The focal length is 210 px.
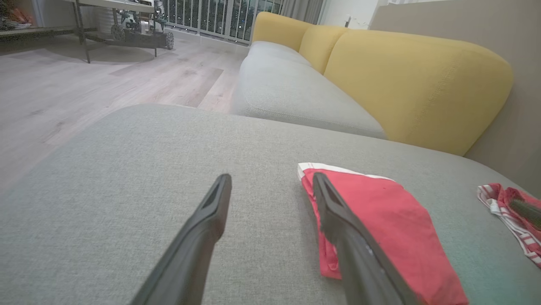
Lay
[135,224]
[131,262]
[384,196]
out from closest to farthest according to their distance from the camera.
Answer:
[131,262] < [135,224] < [384,196]

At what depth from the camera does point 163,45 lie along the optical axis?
7.714 ft

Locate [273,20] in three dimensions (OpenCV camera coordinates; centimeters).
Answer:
(5.3, -143.5, 231.8)

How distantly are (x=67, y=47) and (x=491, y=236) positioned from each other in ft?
8.872

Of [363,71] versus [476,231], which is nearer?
[476,231]

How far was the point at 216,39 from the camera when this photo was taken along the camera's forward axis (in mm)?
3246

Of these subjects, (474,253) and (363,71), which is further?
(363,71)

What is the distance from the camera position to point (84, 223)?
0.190 meters

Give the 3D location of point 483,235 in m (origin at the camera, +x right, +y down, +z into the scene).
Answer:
(0.316, 0.129, 0.287)

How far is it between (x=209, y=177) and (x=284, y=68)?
96.1 centimetres

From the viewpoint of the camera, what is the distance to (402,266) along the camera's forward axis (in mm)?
177

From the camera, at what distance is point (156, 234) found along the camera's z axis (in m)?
0.195

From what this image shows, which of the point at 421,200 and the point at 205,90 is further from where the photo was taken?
the point at 205,90

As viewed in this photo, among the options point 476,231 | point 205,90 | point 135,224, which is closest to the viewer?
point 135,224

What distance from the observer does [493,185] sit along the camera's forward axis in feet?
1.147

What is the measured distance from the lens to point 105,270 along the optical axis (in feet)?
0.534

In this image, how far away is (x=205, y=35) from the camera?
328.7 cm

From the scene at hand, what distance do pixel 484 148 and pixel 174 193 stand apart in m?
0.967

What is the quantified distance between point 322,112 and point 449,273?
56.3 centimetres

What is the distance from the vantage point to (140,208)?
214mm

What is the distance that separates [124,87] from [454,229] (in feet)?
5.486

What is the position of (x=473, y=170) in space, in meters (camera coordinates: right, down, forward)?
(0.512, 0.057, 0.497)

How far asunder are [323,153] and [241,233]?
221mm
